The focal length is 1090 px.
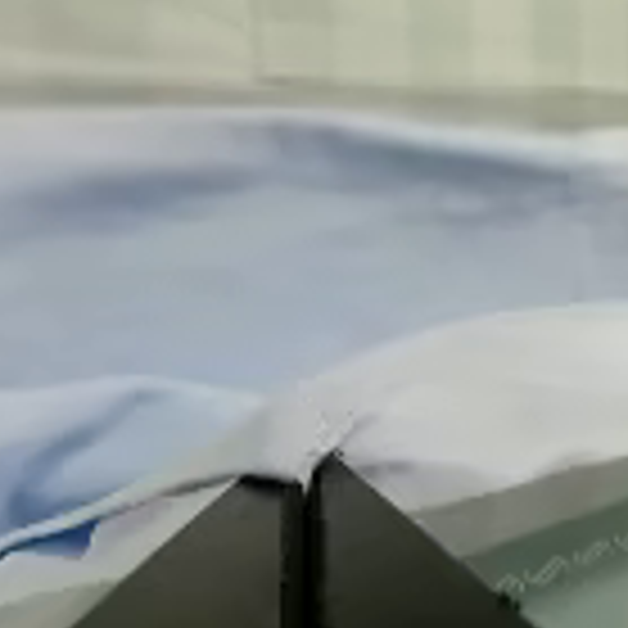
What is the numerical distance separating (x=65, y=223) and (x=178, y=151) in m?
0.04

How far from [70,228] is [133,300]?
31mm

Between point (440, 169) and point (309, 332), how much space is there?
8.9 cm

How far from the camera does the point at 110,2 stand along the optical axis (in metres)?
0.32

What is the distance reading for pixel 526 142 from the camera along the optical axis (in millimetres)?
453

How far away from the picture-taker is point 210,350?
349 mm

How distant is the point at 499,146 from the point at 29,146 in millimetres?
208

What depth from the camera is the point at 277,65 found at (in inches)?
14.23

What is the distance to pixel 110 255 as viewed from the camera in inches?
12.73

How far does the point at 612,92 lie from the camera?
1.633ft

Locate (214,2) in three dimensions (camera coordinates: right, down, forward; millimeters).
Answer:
(-31, -99, 344)

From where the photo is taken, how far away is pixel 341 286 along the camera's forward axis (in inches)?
15.27

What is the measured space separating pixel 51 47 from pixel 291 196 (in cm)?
9.8

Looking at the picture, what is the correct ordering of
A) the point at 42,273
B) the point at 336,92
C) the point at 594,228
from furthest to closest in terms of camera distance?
the point at 594,228
the point at 336,92
the point at 42,273

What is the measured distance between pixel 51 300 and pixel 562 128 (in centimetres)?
25.4

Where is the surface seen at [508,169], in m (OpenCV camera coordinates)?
(0.080, -0.059, 0.445)

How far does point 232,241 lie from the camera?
354 mm

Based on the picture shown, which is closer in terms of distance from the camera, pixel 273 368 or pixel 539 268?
pixel 273 368

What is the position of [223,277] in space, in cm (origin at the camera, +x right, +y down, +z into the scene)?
(-2.9, -1.2, 35.3)

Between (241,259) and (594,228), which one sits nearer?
(241,259)

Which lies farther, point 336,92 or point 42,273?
point 336,92

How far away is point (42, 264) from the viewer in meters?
0.31

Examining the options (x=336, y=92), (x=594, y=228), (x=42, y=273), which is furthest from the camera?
(x=594, y=228)
